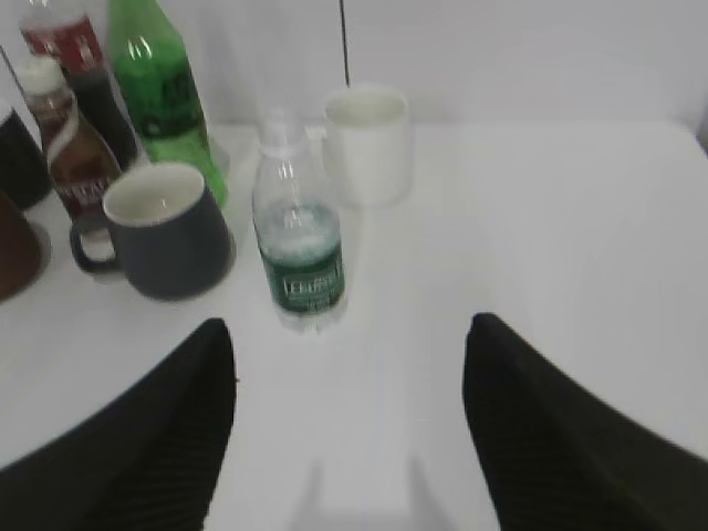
The surface at (413, 282) or the surface at (451, 193), farther from camera?
surface at (451, 193)
how far apart the surface at (451, 193) and the surface at (413, 282)
[inches] No need to be exact.
5
What depth would a depth sensor at the camera report for the surface at (440, 260), in inches? No need to be exact.
17
Which is the far one, the surface at (549, 198) or the surface at (318, 440)?
surface at (549, 198)
How far away does the surface at (686, 183) sit from the point where this was shot, in inches? No need to be exact.
19
Work out how far the surface at (66, 300) is from the surface at (440, 260). [inches] No need to be exact.
12
What is the distance between the camera and the surface at (66, 300), in inches? No need to be exact.
17
